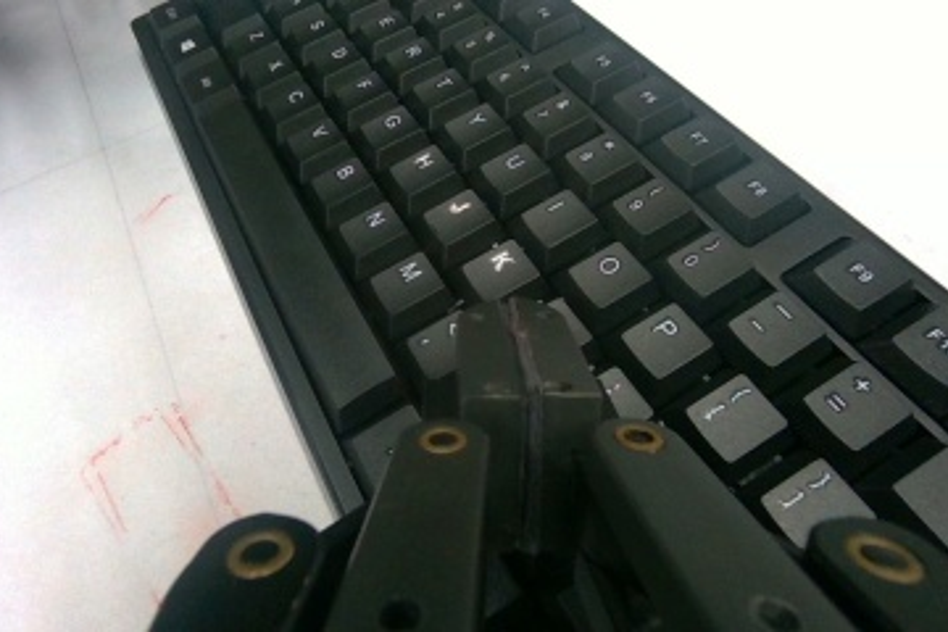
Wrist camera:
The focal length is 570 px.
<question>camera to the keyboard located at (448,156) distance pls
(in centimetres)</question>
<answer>15 centimetres.</answer>
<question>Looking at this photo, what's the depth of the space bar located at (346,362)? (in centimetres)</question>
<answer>12 centimetres.</answer>
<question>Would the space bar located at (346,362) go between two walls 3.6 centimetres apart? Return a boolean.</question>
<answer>True</answer>
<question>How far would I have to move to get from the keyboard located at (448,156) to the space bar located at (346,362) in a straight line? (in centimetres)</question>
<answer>7 centimetres.</answer>
